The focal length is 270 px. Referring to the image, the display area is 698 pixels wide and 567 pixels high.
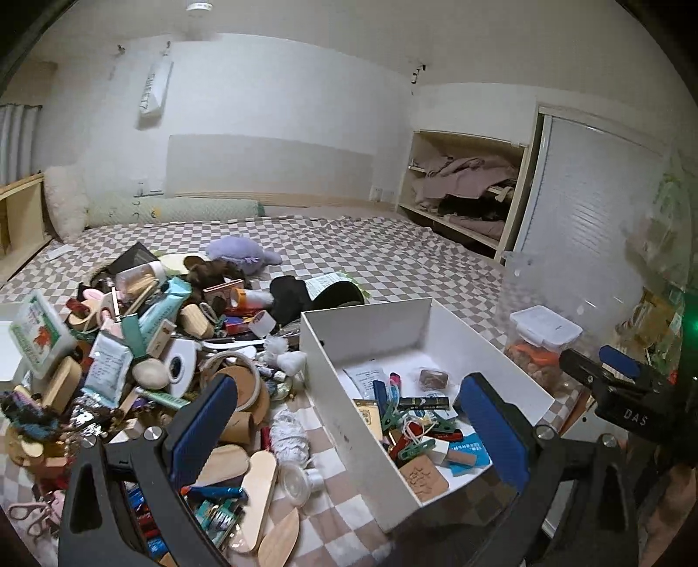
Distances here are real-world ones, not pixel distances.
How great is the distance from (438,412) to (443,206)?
136.6 cm

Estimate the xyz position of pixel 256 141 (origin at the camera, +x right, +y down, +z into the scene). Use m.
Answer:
(-0.439, -0.770, 1.099)

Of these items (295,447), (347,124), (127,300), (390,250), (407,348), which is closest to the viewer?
(295,447)

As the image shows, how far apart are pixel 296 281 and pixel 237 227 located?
0.600m

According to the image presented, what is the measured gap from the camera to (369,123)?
1.296 m

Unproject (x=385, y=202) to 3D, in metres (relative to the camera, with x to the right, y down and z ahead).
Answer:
(0.250, -0.622, 1.631)

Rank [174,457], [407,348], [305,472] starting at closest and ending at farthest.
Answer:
[174,457] → [305,472] → [407,348]

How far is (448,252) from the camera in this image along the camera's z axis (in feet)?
3.798

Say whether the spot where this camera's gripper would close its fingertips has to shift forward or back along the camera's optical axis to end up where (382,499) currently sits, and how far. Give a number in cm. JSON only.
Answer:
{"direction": "forward", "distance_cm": 8.0}

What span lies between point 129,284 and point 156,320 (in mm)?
85

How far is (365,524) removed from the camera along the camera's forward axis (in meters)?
0.224

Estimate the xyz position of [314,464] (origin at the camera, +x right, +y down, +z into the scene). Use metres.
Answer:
(-0.040, 0.206, 0.288)

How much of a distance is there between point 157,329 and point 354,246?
0.826m

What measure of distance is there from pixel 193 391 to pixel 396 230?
3.951 ft

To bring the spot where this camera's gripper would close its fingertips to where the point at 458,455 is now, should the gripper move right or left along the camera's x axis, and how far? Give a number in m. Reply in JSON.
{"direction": "right", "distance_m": 0.149}

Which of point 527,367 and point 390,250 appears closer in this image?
point 527,367

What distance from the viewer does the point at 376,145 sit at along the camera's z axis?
1393mm

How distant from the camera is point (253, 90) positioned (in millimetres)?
934

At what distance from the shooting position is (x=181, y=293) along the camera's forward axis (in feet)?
1.113

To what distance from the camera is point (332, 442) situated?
12.72 inches

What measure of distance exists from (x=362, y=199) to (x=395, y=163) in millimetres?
327

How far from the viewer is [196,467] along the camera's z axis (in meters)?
0.068

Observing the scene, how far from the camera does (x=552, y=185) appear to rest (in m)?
0.810

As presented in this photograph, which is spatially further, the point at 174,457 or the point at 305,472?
the point at 305,472

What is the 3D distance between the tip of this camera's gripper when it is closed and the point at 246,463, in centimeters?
22.3

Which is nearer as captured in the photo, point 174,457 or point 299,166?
point 174,457

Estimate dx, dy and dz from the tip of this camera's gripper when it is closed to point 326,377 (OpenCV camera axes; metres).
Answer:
(-0.024, 0.060, 0.186)
